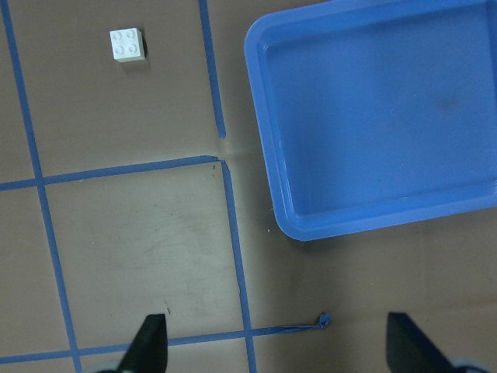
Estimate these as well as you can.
(1) Set the gripper width for the block: how wide is it in cm?
Solution: That'd be about 3.6 centimetres.
(2) distance from camera to the tray in cm?
Solution: Its depth is about 44.5 centimetres.
(3) How far is the block from me, looking through this camera in cm?
Solution: Depth: 42.1 centimetres.
(4) How much is the distance from the tray at x=372, y=116 to the block at x=127, y=45 in cm?
Solution: Close to 30.5 centimetres.
